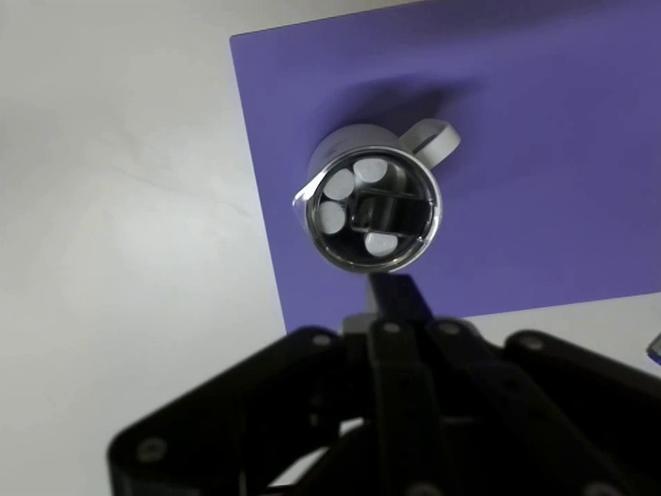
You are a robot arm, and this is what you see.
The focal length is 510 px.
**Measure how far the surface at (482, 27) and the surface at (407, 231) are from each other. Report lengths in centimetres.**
16.7

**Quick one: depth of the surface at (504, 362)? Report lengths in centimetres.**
11.0

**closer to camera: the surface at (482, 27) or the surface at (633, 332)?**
surface at (482, 27)

